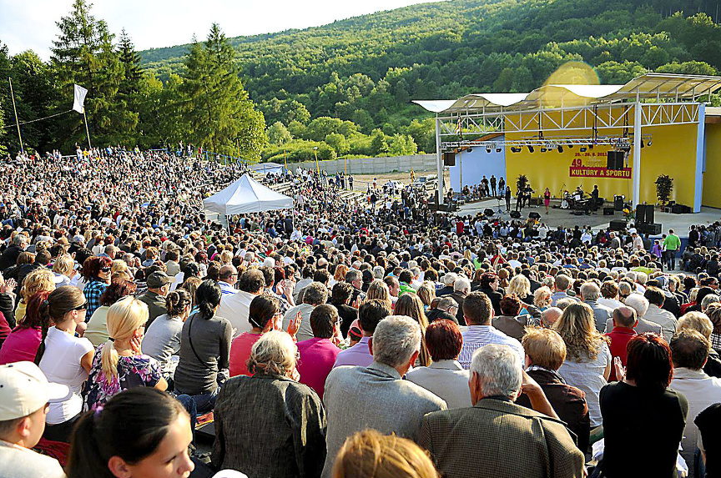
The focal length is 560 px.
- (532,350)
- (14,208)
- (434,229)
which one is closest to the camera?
(532,350)

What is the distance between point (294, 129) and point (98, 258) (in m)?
65.7

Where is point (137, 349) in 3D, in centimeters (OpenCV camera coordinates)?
(-121, 60, 301)

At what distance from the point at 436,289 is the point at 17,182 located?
59.7ft

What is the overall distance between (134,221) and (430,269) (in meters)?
8.50

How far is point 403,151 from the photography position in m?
58.9

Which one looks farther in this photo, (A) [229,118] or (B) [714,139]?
(A) [229,118]

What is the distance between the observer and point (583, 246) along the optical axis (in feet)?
51.0

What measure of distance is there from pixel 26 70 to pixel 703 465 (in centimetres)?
4929

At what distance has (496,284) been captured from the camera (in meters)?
6.62

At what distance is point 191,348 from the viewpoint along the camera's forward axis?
3.58 m

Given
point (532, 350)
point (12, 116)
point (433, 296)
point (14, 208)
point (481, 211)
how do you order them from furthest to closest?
1. point (12, 116)
2. point (481, 211)
3. point (14, 208)
4. point (433, 296)
5. point (532, 350)

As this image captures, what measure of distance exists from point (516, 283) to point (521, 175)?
72.2 ft

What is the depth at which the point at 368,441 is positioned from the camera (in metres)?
1.33

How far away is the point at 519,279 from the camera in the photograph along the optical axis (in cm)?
624

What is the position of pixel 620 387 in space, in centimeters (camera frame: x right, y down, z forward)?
(123, 70, 262)

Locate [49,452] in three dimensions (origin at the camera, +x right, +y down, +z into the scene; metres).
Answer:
(-1.36, 0.93, 2.43)

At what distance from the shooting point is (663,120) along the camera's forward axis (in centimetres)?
2099

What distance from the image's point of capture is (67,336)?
2963 millimetres

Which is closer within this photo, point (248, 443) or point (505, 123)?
point (248, 443)

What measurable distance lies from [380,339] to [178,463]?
1.04 m

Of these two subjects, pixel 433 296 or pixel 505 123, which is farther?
pixel 505 123

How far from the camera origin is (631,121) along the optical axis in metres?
21.5
